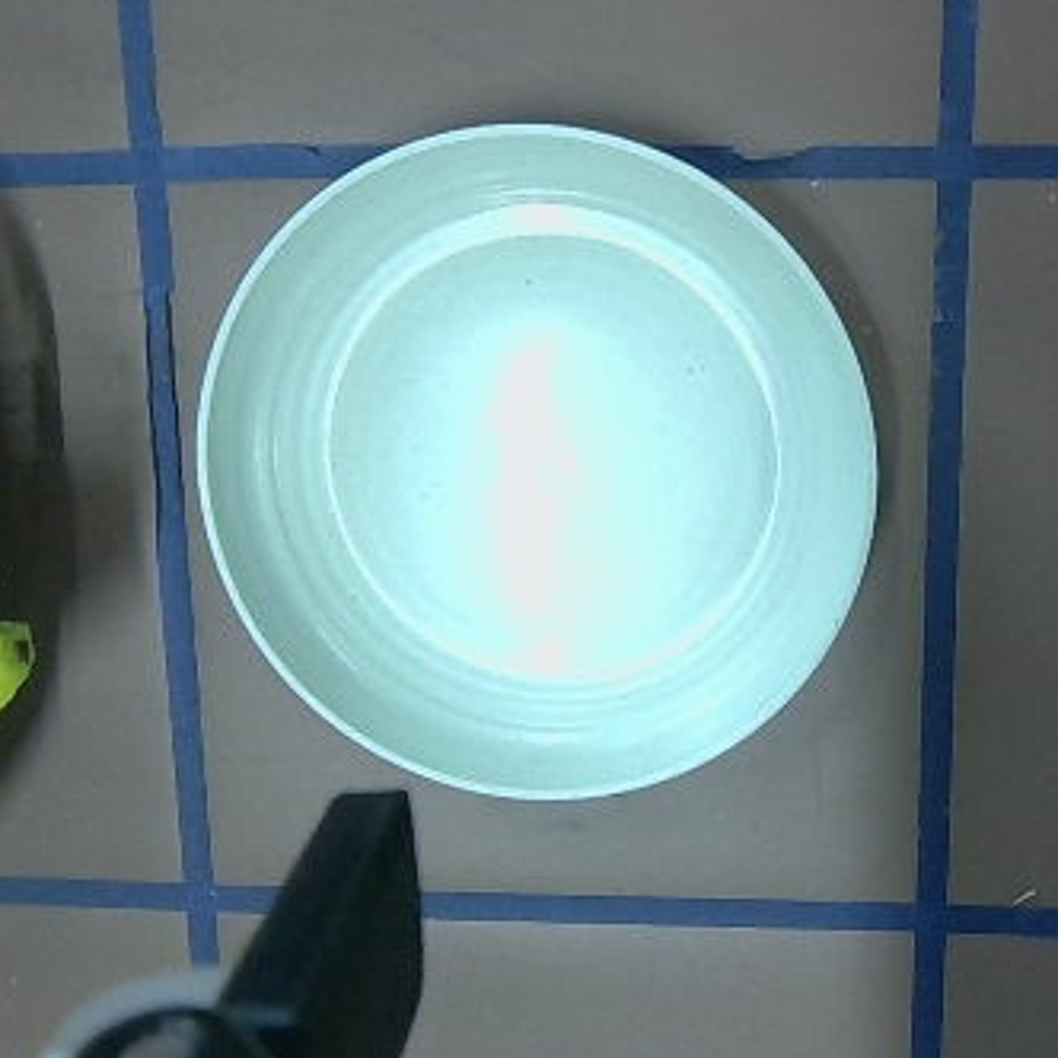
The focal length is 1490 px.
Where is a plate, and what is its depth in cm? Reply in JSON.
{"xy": [543, 454], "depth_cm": 44.2}
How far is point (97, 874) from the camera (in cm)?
48.5
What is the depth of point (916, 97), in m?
0.42
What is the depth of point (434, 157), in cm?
41.2
